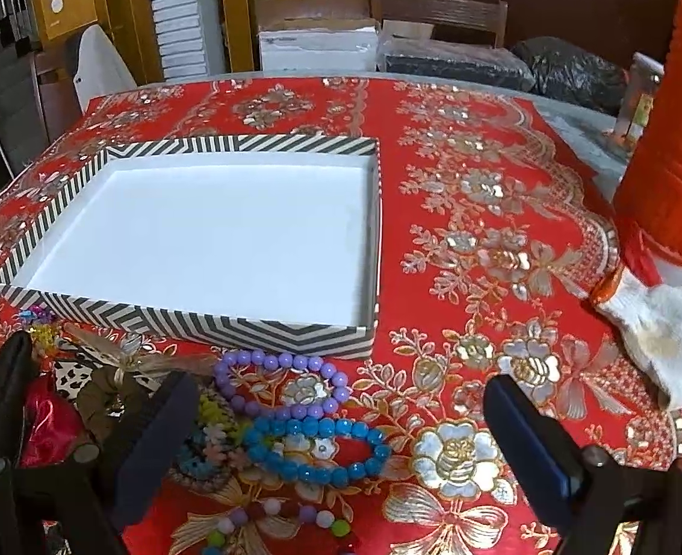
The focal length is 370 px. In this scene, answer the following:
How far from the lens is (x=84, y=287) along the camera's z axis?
26.3 centimetres

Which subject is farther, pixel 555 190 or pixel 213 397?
pixel 555 190

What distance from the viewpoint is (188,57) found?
3.436ft

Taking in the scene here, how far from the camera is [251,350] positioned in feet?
0.75

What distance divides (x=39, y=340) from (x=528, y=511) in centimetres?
36.5

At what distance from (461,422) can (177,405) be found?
16.3 centimetres

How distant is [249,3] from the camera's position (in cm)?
91.2

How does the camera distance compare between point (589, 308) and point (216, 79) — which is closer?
point (589, 308)

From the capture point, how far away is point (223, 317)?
0.663 feet

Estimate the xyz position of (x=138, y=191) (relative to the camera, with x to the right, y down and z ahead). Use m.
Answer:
(-0.222, -0.093, 0.353)

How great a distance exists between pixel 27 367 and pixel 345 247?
268 millimetres

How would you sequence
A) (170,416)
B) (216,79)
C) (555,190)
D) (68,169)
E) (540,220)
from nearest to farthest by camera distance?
(170,416)
(540,220)
(555,190)
(68,169)
(216,79)

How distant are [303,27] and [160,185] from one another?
0.66m

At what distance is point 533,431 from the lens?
7.9 centimetres

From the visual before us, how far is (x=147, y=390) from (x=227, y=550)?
102mm

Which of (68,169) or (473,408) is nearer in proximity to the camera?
(473,408)

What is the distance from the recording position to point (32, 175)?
0.42 metres

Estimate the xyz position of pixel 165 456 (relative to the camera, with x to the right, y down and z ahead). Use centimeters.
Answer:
(-4.7, 4.8, 8.2)

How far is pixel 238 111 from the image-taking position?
501 millimetres

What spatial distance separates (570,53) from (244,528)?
1.03m

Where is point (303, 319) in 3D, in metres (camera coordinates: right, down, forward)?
(-0.025, 0.028, 0.246)

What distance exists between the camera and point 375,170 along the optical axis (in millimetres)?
341

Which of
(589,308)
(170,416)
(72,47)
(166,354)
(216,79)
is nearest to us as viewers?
(170,416)
